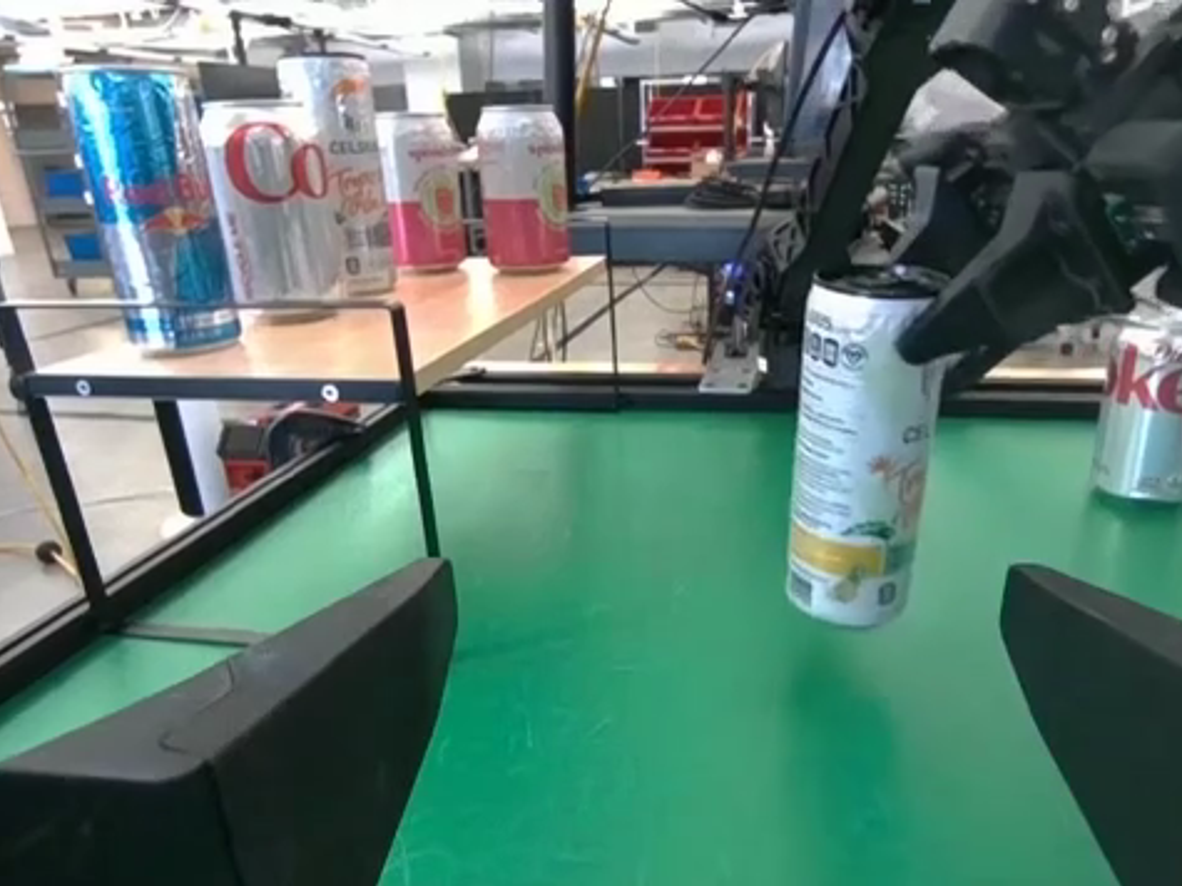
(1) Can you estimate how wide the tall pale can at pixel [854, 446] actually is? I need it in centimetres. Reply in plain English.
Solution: To fit around the tall pale can at pixel [854, 446], the fingers should spread 5.3 cm.
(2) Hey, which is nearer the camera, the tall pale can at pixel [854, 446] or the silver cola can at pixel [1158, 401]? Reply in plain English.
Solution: Of the tall pale can at pixel [854, 446] and the silver cola can at pixel [1158, 401], the shallower in depth is the tall pale can.
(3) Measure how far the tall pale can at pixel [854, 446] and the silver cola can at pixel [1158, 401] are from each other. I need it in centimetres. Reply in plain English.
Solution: Straight-line distance, the tall pale can at pixel [854, 446] to the silver cola can at pixel [1158, 401]: 32.7 cm.
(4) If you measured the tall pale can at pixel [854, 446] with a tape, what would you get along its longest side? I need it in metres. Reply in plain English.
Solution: The estimate for the length of the tall pale can at pixel [854, 446] is 0.149 m.
